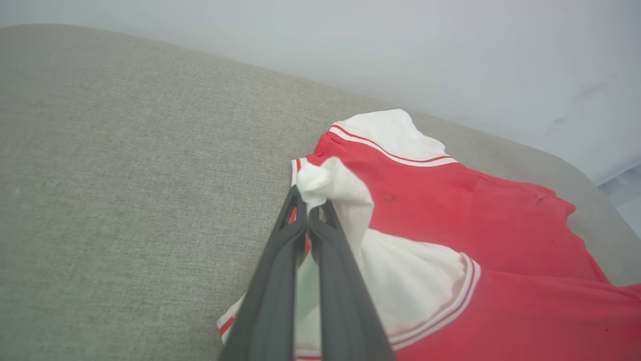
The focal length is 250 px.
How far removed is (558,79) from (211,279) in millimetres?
826

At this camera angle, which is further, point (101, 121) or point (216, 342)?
point (101, 121)

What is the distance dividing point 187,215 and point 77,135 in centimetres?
12.6

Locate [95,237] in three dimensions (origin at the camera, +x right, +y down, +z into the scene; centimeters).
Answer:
(-14.9, 4.4, 15.8)

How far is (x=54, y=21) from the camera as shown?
1.516 feet

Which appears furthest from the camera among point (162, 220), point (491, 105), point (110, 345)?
point (491, 105)

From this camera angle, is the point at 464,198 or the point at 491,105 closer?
the point at 464,198

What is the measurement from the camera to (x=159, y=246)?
16.7 centimetres

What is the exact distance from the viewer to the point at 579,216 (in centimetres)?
36.4

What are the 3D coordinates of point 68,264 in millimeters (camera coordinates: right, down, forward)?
(-156, 58, 145)

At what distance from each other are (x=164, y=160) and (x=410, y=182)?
251mm

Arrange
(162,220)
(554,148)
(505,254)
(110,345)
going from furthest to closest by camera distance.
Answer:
(554,148), (505,254), (162,220), (110,345)

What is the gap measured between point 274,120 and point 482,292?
0.273 meters

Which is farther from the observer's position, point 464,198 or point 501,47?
point 501,47

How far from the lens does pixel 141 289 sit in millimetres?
149

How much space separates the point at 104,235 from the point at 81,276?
2.7cm

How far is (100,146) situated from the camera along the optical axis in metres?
0.201

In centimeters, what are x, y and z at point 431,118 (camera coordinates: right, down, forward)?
(19.7, -9.2, 42.9)

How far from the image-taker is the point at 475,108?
0.631 m

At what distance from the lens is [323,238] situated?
0.076 meters

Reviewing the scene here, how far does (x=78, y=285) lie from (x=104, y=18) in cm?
57.2

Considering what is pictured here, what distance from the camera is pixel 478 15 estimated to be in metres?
0.470

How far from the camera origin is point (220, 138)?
244 mm
